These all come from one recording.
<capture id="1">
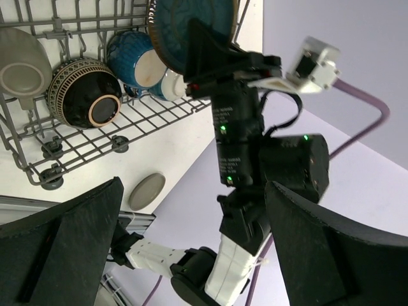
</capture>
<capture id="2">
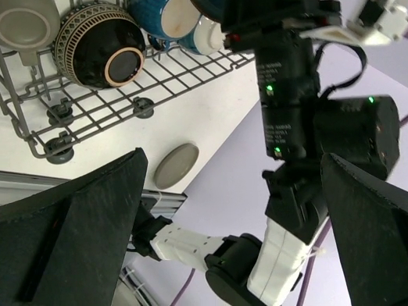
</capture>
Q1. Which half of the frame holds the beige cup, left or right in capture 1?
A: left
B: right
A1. A

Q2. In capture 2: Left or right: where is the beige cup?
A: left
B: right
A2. A

